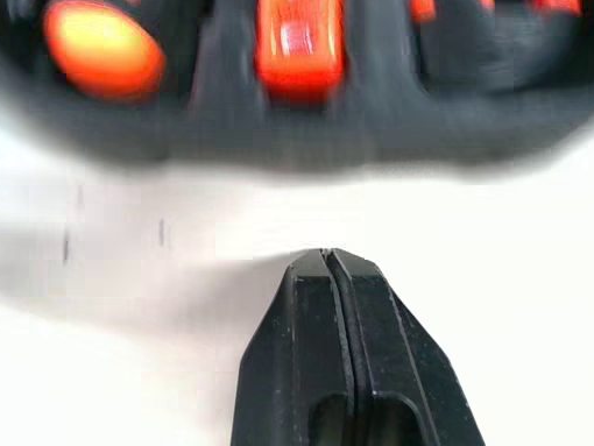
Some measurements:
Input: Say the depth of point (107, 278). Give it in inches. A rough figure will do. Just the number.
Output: 4
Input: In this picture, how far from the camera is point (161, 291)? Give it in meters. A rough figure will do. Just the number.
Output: 0.11
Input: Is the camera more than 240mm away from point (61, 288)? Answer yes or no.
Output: no
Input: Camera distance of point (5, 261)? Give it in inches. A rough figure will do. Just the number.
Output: 4
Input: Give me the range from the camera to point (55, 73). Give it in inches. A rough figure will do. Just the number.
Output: 4
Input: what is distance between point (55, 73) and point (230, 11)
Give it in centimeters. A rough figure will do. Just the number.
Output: 4
